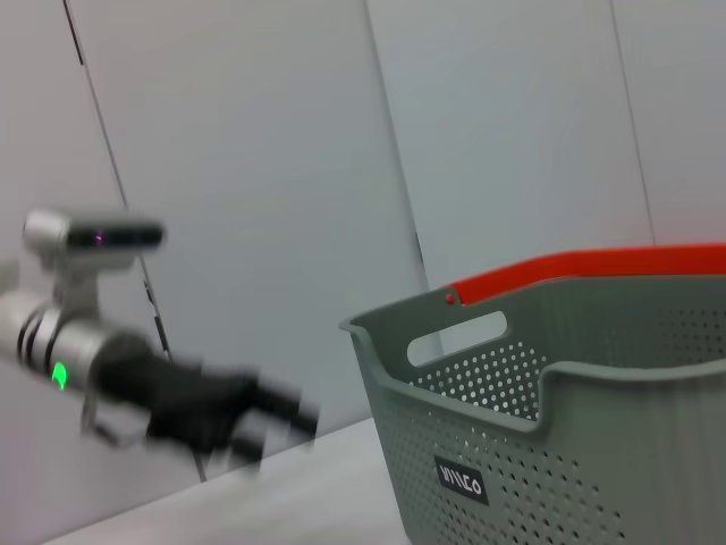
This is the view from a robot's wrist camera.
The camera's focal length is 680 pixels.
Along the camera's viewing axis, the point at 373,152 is 93.6 cm out.
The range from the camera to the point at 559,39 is 66.1 cm.
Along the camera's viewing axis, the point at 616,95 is 62.3 cm out.
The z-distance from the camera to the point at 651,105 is 59.3 cm.
